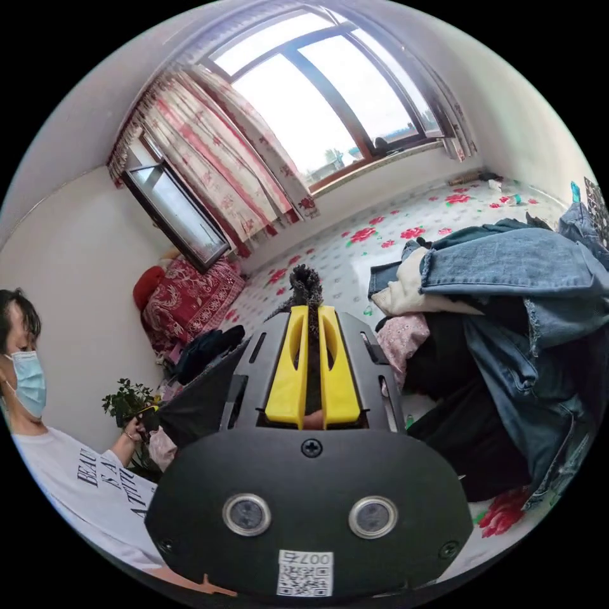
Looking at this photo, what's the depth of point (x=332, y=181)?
I'd say 134.3 centimetres.
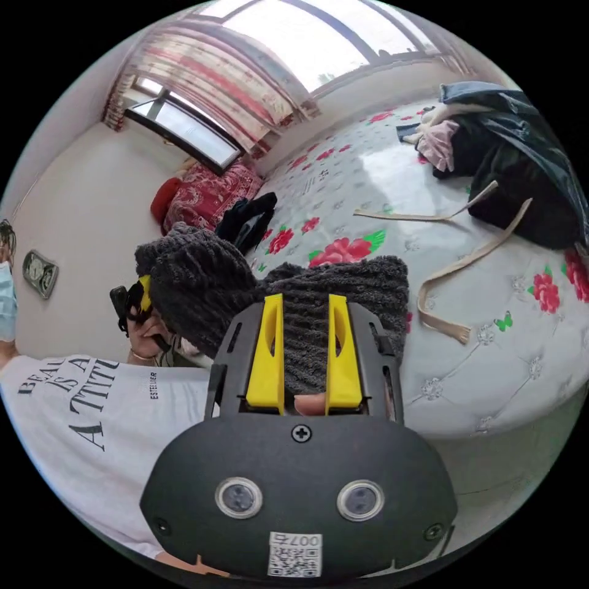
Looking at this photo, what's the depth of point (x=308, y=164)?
I'd say 102.3 centimetres.
